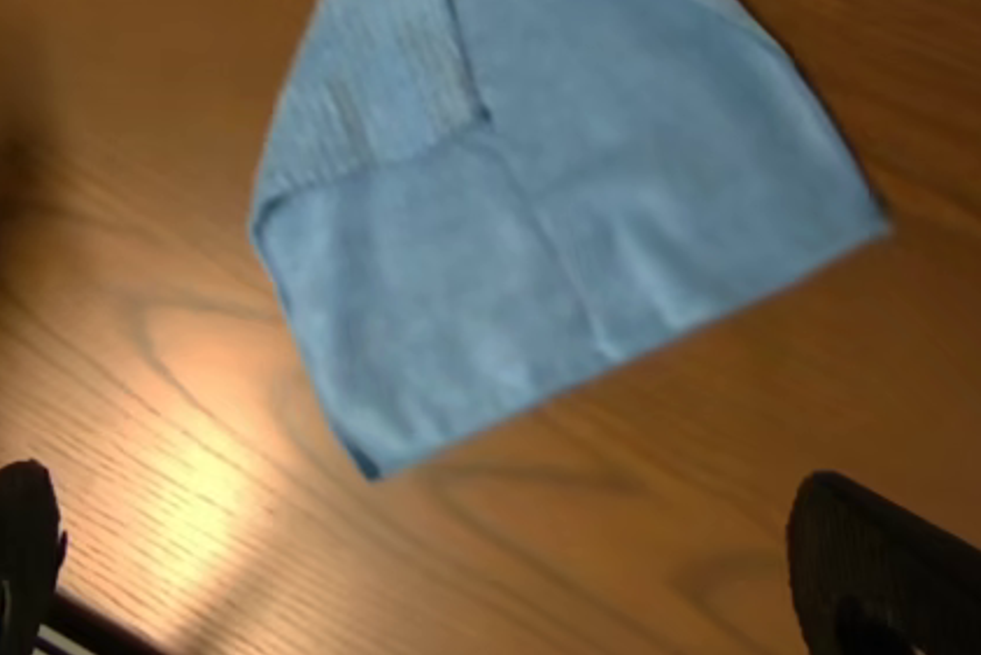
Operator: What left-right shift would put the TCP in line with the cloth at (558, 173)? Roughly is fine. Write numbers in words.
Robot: right by seven centimetres
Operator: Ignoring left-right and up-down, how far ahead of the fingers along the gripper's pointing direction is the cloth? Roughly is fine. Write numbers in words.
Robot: thirty centimetres
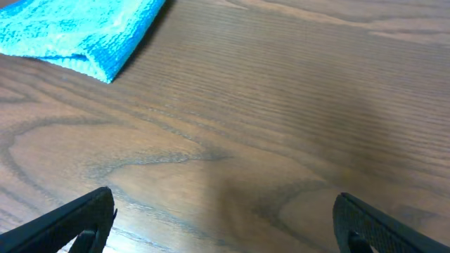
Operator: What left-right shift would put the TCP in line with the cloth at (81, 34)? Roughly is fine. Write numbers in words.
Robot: left by fourteen centimetres
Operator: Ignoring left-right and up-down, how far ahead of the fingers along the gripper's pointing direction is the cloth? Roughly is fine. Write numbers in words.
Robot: sixteen centimetres
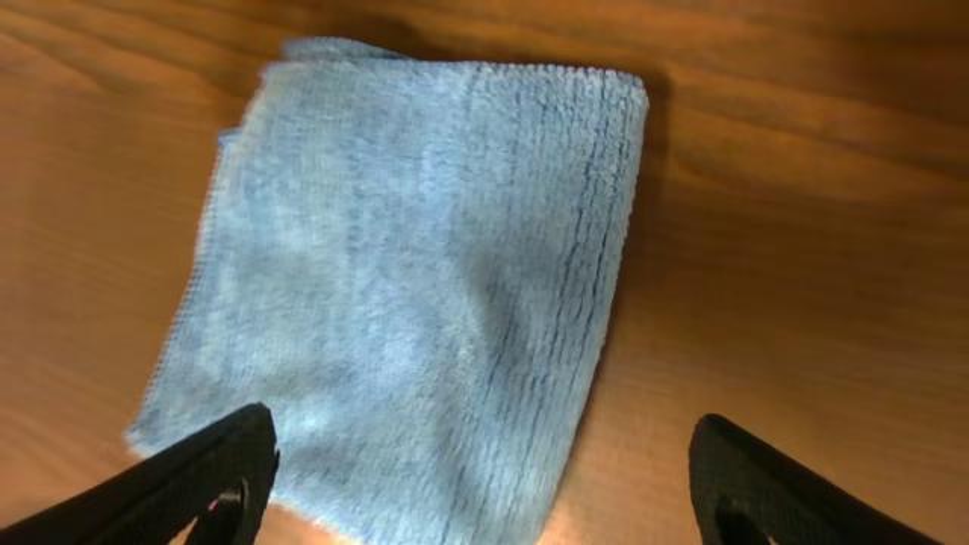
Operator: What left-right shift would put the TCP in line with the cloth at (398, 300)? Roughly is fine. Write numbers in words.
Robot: left by three centimetres
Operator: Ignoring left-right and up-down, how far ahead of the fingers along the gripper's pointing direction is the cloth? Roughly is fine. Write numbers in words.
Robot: seven centimetres
